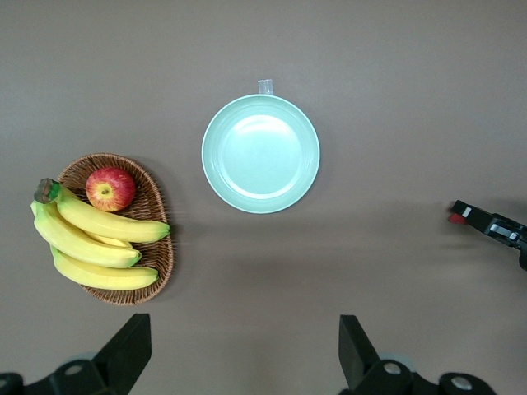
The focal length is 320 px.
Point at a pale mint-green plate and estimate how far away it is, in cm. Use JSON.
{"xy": [260, 153], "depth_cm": 54.9}
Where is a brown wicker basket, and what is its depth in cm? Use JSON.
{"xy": [156, 247], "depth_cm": 58.2}
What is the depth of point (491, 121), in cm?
52.0
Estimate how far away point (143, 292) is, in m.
0.582
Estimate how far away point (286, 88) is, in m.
0.536
